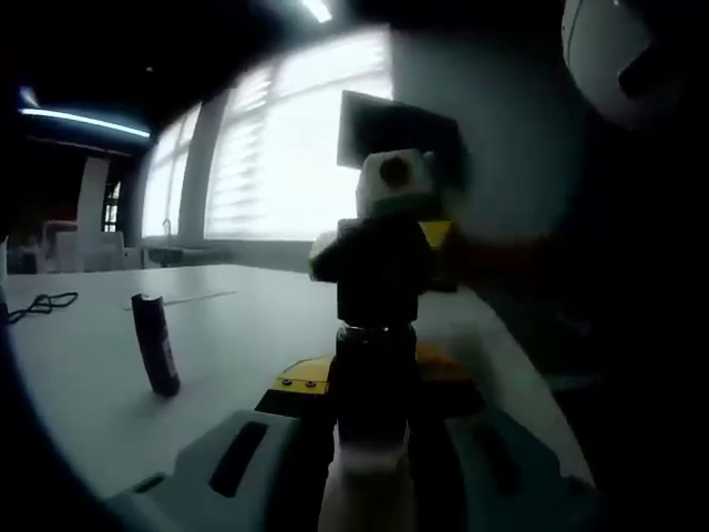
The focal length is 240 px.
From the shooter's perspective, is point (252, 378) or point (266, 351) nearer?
point (252, 378)

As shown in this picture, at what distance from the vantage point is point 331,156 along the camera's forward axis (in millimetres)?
1385

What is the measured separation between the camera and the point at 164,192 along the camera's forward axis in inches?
89.67

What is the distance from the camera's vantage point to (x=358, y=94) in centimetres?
85.3

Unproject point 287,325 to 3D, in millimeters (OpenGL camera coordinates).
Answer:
(-119, -107, -354)

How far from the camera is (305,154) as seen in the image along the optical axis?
146.1 centimetres

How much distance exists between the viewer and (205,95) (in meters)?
2.06

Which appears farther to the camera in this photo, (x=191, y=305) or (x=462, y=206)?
(x=462, y=206)

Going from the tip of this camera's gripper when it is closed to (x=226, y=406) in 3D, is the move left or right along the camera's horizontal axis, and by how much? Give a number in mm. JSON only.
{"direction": "left", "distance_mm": 111}

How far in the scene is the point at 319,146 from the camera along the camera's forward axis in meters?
1.42

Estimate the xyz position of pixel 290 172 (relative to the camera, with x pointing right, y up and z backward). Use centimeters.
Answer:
(-49.2, 60.0, -150.3)

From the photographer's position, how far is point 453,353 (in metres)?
0.26

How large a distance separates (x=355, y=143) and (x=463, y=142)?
61.8cm

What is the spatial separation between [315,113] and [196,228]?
1.63 meters

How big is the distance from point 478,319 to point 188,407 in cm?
43.7

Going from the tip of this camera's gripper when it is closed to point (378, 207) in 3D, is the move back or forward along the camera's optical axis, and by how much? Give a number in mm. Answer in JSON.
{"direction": "forward", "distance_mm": 86}

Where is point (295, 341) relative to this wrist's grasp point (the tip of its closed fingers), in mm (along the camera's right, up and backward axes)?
(-87, -62, -170)

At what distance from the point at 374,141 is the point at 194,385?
99.9cm

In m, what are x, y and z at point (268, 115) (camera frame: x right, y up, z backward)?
(-0.783, 1.202, -1.599)

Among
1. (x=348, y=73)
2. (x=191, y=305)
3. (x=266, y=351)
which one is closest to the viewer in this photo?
(x=266, y=351)

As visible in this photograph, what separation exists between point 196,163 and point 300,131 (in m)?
1.52

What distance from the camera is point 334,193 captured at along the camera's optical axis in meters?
1.39

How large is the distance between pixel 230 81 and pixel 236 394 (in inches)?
123.82

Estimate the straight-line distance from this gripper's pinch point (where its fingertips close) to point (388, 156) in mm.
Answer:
166

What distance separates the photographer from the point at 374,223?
0.301 ft

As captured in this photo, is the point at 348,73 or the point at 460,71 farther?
the point at 348,73

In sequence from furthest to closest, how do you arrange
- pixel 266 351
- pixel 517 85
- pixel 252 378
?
pixel 517 85, pixel 266 351, pixel 252 378
